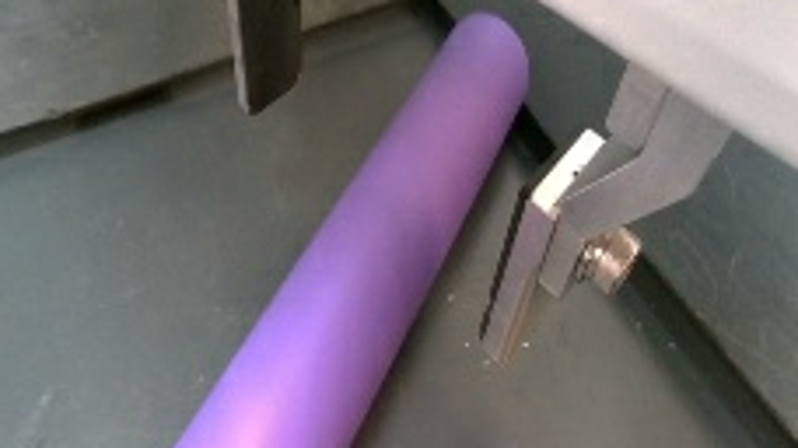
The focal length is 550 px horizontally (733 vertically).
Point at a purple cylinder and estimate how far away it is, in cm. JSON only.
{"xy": [271, 439], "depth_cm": 11.4}
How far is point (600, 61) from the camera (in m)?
0.18
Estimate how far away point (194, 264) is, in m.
0.18
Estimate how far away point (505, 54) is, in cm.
18.2
